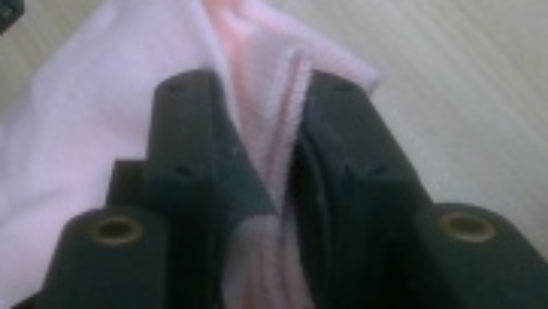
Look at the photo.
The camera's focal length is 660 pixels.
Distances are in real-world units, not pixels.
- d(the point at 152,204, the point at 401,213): 2.8cm
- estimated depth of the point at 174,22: 10.2cm
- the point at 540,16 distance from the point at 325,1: 5.7cm
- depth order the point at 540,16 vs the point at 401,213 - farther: The point at 540,16
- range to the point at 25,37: 19.2cm
